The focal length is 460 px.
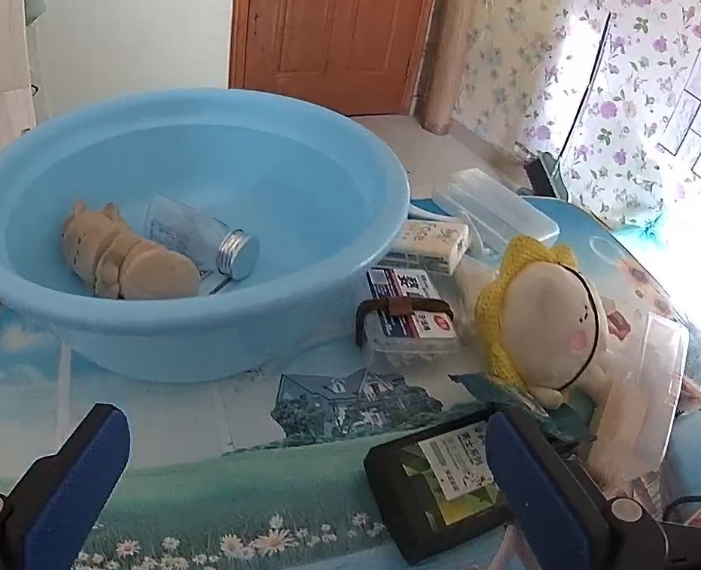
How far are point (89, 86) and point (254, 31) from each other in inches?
24.18

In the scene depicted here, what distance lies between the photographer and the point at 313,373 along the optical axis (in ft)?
0.85

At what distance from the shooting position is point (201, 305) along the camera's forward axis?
154 millimetres

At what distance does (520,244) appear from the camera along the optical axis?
0.869ft

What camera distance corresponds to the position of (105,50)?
1223 millimetres

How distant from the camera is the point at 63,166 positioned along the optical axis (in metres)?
0.26

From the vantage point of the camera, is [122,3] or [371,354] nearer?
[371,354]

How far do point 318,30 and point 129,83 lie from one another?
0.74 meters

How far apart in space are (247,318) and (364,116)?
196.1 cm

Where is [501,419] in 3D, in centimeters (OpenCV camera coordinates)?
(3.6, 3.2, 10.3)

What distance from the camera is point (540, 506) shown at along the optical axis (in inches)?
3.17

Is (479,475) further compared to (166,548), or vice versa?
(479,475)

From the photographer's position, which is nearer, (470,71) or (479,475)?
(479,475)

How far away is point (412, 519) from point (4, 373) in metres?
0.23

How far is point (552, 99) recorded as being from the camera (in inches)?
59.21

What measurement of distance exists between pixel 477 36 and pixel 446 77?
237mm

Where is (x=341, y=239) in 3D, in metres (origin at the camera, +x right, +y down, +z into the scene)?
(-0.005, -0.028, 0.285)

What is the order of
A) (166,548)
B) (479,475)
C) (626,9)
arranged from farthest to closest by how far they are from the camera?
(626,9) > (479,475) > (166,548)

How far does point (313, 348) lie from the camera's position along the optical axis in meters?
0.27

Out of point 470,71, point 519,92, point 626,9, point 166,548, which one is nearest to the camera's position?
point 166,548

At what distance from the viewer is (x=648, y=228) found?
1282 millimetres

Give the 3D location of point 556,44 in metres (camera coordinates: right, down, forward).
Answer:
(0.771, -0.863, 1.401)

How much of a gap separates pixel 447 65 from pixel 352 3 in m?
0.49
